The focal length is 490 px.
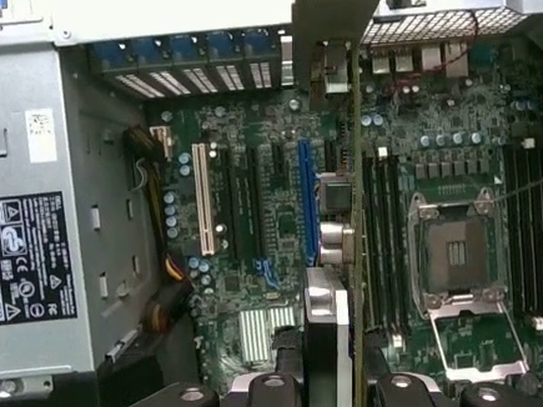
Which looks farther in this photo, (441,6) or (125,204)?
(125,204)

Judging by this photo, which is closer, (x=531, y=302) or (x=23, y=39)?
(x=23, y=39)

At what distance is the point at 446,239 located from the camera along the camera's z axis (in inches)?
15.25

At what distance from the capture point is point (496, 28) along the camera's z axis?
0.329 meters

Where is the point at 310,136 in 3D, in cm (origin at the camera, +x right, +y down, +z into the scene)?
(3.1, -5.3, 38.7)

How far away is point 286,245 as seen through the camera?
392mm

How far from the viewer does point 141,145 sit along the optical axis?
32.3cm

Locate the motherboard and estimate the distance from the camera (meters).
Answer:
(262, 267), 0.388 meters

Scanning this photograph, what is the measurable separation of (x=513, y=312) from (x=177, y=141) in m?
0.304

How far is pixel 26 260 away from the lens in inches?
9.87

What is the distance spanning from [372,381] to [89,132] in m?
0.219

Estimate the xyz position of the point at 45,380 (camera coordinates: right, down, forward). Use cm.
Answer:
(-11.5, 9.0, 25.6)

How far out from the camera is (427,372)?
0.392 m

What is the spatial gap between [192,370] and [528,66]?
1.165 feet

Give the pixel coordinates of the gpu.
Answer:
(338, 267)

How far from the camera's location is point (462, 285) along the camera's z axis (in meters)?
0.388

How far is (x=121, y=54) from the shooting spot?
0.277 meters

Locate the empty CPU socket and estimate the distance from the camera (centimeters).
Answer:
(454, 254), 38.8 centimeters

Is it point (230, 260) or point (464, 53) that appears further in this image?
point (230, 260)

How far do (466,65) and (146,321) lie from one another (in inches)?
11.37
